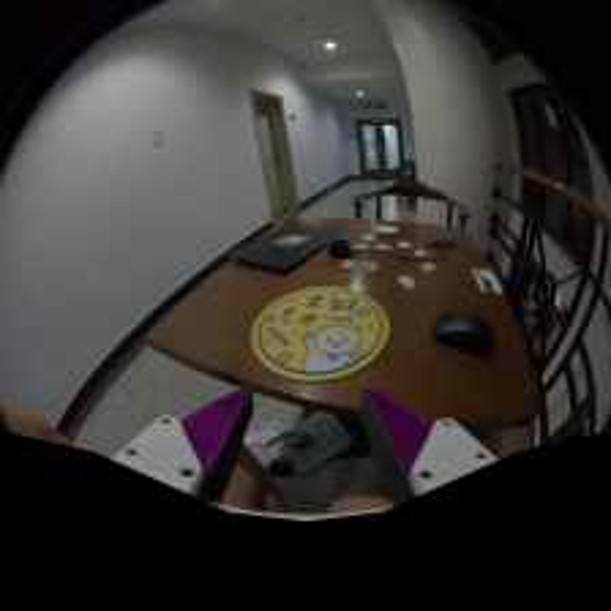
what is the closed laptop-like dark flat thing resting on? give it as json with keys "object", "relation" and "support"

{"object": "dark flat laptop-like thing", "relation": "on", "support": "wooden table"}

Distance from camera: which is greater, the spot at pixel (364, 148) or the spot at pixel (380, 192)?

spot at pixel (364, 148)

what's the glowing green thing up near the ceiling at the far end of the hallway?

a lit exit sign

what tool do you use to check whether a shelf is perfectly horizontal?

a spirit level

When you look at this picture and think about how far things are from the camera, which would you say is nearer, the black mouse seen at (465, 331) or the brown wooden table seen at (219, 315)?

black mouse

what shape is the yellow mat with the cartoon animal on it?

it's a flat round disc.

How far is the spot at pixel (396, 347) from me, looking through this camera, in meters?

0.33

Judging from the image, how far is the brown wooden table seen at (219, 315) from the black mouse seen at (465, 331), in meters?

0.43

